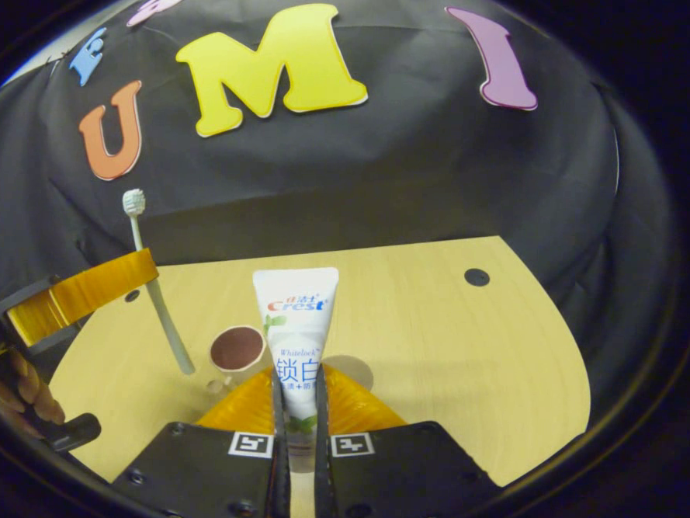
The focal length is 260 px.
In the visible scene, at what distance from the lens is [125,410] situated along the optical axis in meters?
0.21

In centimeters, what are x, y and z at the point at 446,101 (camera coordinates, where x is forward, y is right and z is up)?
(34.3, 20.3, 32.2)

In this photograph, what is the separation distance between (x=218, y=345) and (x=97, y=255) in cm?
89.8

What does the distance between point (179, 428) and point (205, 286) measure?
55.3cm

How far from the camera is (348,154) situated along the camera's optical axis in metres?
0.45

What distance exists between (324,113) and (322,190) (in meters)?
0.18

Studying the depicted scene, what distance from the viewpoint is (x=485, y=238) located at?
0.58m

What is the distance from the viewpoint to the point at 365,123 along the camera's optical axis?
40.4cm

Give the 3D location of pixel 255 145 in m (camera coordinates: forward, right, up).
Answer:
(0.446, -0.176, 0.270)

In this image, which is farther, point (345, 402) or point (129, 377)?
point (129, 377)

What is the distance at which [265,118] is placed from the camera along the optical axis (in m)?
0.41

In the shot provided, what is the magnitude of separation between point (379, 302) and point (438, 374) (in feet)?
0.61

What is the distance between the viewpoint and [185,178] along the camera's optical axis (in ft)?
1.59

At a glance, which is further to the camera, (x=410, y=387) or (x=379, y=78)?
(x=379, y=78)

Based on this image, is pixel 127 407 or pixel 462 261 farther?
pixel 462 261

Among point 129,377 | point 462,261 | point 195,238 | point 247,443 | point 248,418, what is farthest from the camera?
point 195,238

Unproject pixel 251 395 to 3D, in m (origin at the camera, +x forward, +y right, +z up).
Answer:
(0.097, -0.042, -0.075)

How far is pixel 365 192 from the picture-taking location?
49.9 centimetres

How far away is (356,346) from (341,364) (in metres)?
0.04

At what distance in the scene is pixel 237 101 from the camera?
0.38 metres

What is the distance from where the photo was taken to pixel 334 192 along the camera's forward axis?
50.2 centimetres

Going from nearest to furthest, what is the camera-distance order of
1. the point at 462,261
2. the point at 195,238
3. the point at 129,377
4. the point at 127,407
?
the point at 127,407 → the point at 129,377 → the point at 462,261 → the point at 195,238

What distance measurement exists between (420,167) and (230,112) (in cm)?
41.2
